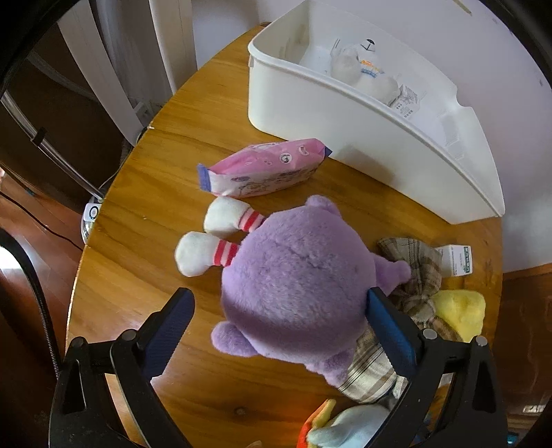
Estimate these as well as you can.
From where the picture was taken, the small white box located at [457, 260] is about 0.153 m away.
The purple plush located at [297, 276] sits 0.090 m from the camera.
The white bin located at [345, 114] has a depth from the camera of 0.122 m.
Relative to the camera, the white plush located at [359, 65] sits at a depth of 0.164 m.
